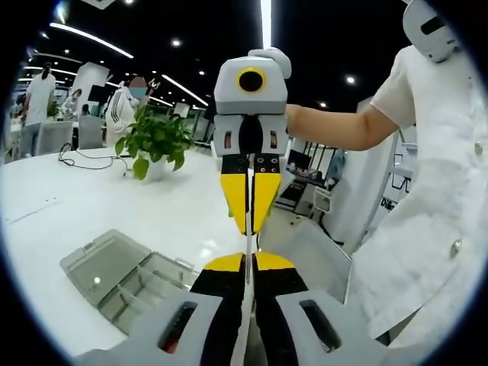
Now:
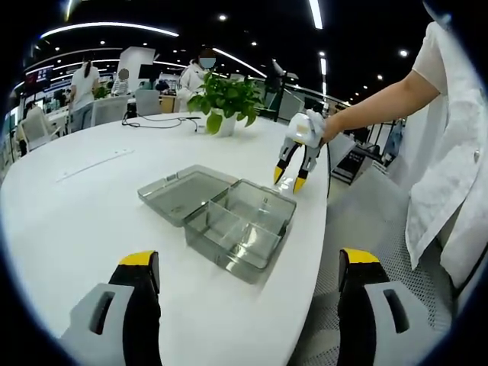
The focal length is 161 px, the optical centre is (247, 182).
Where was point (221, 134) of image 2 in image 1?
[150, 179]
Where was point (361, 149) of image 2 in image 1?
[303, 176]
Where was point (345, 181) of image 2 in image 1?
[288, 209]
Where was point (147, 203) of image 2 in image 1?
[69, 275]
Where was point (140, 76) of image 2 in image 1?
[90, 98]
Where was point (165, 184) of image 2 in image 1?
[84, 254]
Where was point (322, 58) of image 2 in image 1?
hidden
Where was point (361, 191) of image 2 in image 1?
[294, 250]
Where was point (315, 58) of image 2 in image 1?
hidden
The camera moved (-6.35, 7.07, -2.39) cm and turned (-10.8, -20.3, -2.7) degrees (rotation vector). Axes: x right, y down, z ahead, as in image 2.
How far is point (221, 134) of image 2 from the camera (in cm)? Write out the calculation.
Same point in image 1: (150, 179)
Lens distortion: too large to triangulate
Estimated depth ≈ 69.4 cm
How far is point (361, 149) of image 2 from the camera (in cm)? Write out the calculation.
Same point in image 1: (303, 176)
Lens distortion: too large to triangulate
Estimated depth ≈ 227.3 cm
